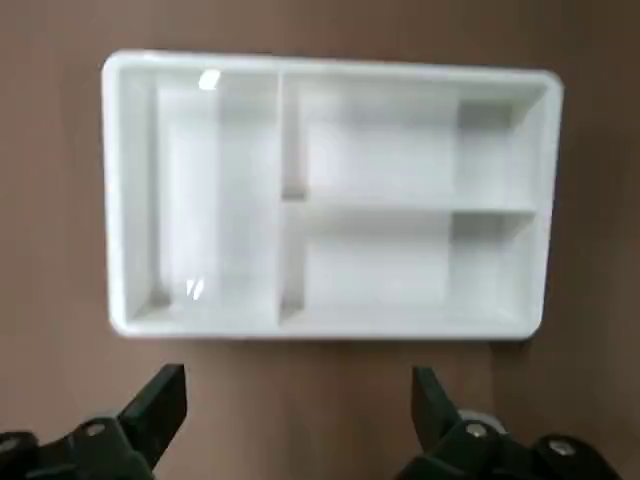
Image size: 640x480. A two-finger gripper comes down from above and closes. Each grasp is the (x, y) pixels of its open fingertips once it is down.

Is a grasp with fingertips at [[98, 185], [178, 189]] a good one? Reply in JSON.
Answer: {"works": true}

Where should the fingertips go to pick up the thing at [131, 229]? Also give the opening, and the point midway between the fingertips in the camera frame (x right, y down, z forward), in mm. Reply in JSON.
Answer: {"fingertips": [[334, 116], [336, 56]], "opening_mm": 33, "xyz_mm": [8, -91, 222]}

